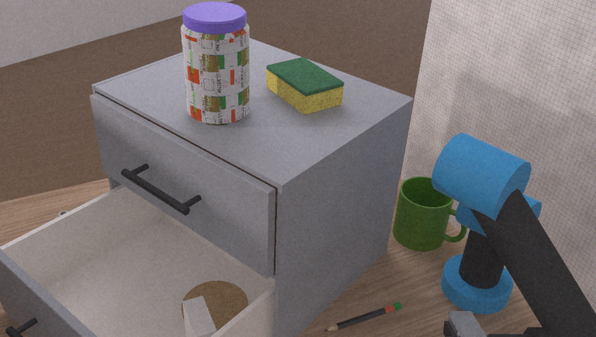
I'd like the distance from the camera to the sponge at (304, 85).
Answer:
29.6 in
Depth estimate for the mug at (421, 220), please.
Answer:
36.9 in
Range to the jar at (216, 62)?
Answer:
26.3 in
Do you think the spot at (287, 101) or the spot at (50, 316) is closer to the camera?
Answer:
The spot at (50, 316)
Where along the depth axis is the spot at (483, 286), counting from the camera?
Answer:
33.7 in
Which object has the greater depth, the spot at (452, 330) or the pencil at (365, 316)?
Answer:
The pencil at (365, 316)
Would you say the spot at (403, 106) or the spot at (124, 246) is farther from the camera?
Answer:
The spot at (124, 246)
